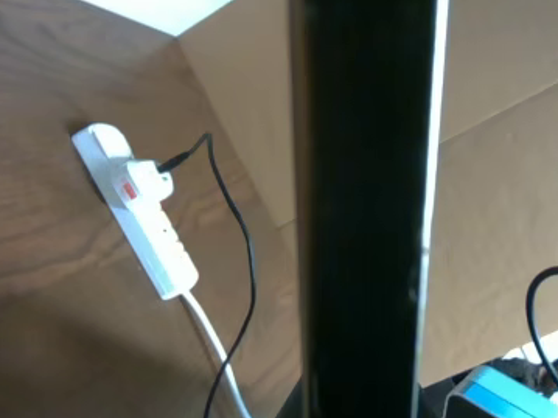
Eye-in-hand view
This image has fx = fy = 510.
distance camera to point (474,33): 82.5 centimeters.
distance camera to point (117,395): 46.4 centimeters.
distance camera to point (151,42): 89.0 centimeters.
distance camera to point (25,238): 46.2 centimeters.
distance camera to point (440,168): 87.6 centimeters.
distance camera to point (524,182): 83.1 centimeters.
